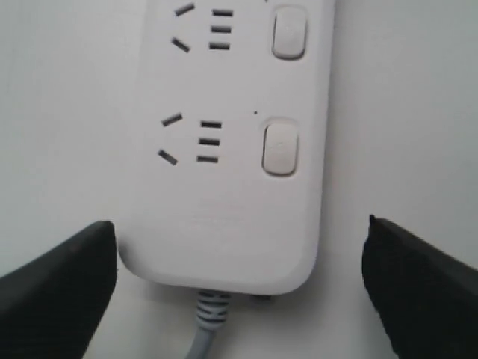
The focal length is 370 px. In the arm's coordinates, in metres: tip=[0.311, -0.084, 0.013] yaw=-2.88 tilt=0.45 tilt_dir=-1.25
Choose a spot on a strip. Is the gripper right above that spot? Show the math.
Strip: pixel (225, 194)
Spot straight below the gripper: (243, 259)
Error right in the picture ≈ -0.007 m
Error up in the picture ≈ 0.021 m
Picture right, in the arm's axes = (cos(yaw), sin(yaw)) = (cos(-2.88), sin(-2.88)) = (-0.966, -0.259)
Picture up, in the arm's axes = (-sin(yaw), cos(yaw)) = (0.259, -0.966)
Move = error right × picture right + error up × picture up = -0.007 × (-0.966, -0.259) + 0.021 × (0.259, -0.966) = (0.012, -0.018) m
Target = tip + move = (0.311, -0.084) + (0.012, -0.018) = (0.323, -0.102) m
Distance to move = √(0.012² + (-0.018)²) = 0.022 m
Lined up (within 0.02 m)? 0.022 ≥ 0.02, so no
